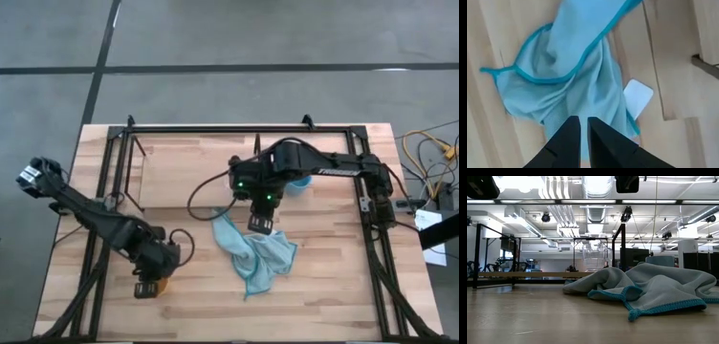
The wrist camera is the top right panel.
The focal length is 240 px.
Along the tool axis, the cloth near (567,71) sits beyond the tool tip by 19.8 centimetres.
